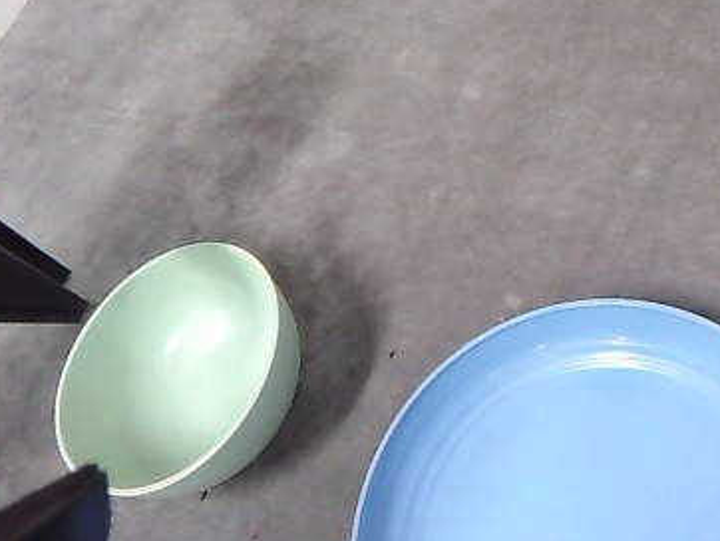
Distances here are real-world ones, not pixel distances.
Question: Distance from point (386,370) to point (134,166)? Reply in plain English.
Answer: A straight line from point (134,166) to point (386,370) would be 11.4 inches long.

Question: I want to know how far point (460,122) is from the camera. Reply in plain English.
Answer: The distance between the camera and point (460,122) comes out to 20.2 inches.

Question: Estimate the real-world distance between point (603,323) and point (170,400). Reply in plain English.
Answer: The direct distance between point (603,323) and point (170,400) works out to 10.0 inches.

